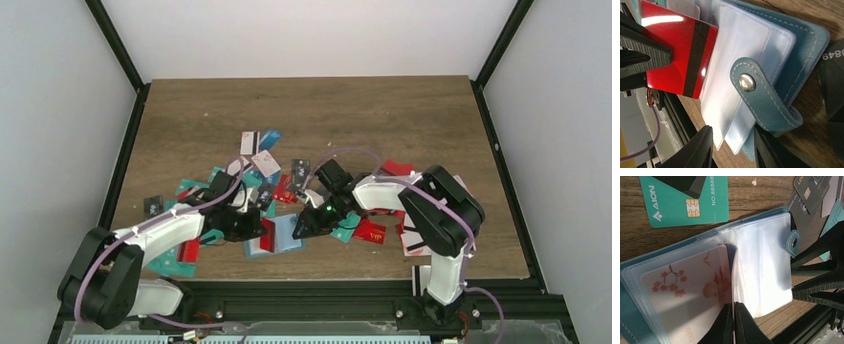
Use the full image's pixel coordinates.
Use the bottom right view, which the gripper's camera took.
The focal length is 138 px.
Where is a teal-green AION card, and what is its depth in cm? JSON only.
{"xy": [686, 204], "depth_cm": 8.6}
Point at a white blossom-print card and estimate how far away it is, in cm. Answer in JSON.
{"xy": [690, 291], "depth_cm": 9.0}
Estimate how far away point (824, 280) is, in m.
0.12
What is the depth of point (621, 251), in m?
0.07
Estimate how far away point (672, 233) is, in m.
0.09
